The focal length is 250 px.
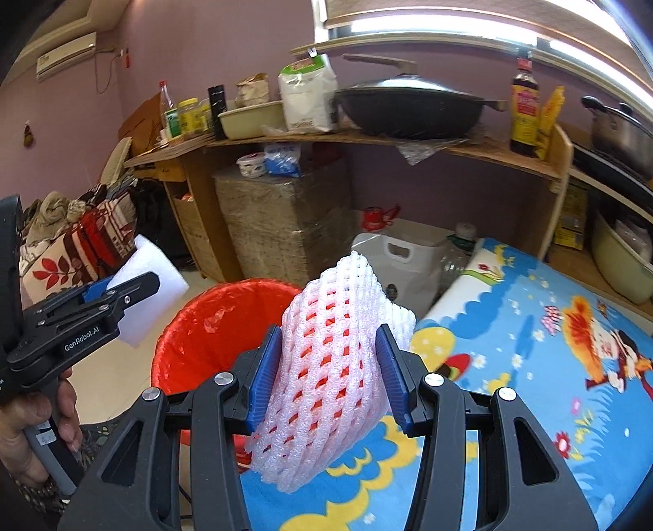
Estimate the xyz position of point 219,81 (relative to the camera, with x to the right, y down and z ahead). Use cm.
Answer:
(-51.8, -89.8, 86.9)

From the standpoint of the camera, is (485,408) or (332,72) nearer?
(485,408)

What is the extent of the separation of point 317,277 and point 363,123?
51.9 cm

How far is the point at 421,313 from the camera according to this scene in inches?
25.86

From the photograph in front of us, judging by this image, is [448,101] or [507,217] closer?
[448,101]

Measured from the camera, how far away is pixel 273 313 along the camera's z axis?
1.336 feet

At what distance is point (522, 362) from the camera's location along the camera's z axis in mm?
221

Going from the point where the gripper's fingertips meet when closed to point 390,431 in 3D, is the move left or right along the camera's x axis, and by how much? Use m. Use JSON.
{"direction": "right", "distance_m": 0.057}

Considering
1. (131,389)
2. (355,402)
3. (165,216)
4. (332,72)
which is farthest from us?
(165,216)

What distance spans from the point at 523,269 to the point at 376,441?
366 millimetres

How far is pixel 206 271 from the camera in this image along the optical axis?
115.6 centimetres

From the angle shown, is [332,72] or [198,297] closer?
[198,297]

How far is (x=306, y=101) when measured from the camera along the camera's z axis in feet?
1.60

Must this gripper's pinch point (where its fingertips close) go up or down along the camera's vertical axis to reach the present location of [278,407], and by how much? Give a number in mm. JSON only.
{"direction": "down", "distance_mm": 21}

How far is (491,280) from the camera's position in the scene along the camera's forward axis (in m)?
0.33

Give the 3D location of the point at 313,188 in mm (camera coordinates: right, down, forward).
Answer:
(-42, -232, 691)

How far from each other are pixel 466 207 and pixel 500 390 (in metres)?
0.76

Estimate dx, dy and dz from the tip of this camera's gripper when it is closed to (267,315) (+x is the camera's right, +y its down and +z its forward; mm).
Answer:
(-103, 40, 284)

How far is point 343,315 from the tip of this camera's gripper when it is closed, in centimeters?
1.9

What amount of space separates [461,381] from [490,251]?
0.27 metres

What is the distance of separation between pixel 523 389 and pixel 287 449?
268mm

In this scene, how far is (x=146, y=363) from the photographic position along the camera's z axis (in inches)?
33.49

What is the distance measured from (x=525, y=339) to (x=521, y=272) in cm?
14.7

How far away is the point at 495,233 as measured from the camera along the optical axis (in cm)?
66.6

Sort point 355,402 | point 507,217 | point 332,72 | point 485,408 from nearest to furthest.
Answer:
point 485,408, point 355,402, point 332,72, point 507,217

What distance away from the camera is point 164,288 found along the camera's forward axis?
0.18m

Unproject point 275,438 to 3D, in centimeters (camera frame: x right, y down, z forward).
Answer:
(-2.1, 6.7, 8.2)
